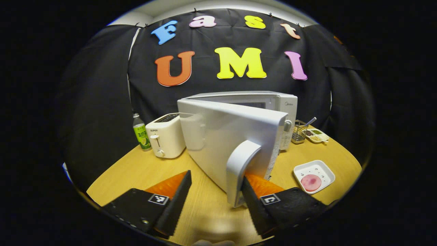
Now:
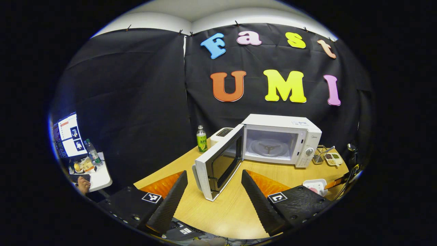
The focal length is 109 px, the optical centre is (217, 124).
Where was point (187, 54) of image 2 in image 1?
[136, 44]
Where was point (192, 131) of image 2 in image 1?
hidden
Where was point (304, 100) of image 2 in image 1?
[264, 75]
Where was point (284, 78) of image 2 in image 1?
[239, 55]
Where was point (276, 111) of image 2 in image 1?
[231, 89]
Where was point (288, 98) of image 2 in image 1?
[244, 74]
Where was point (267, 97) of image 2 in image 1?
[219, 75]
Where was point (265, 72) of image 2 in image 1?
[216, 50]
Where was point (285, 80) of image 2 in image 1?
[240, 56]
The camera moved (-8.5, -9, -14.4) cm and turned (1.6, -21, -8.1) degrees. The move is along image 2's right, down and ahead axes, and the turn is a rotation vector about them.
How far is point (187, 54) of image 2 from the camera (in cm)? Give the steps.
Same point in image 1: (136, 44)
Lens distortion: too large to triangulate
Depth ≈ 85.2 cm
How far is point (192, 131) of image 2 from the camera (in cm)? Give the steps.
Same point in image 1: hidden, so can't triangulate
Depth ≈ 105.7 cm
